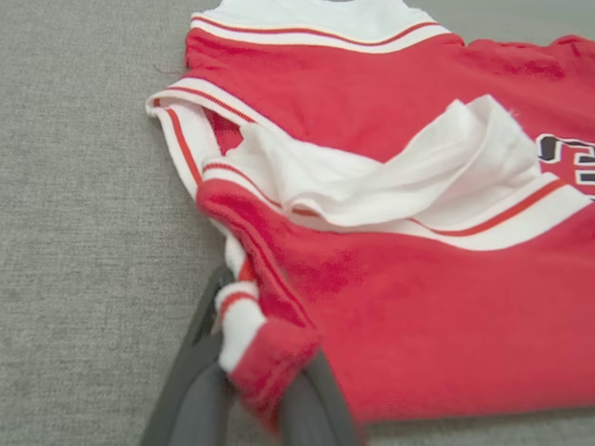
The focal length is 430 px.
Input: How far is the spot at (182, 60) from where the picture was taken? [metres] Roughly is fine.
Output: 0.22 m.
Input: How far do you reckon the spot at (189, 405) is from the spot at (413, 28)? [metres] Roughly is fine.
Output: 0.27 m.
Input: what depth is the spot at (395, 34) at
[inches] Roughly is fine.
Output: 10 in.
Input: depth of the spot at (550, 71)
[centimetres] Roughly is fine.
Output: 27 cm.
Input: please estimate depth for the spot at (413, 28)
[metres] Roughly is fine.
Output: 0.27 m.
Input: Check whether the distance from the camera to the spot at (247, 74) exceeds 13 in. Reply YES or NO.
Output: NO.
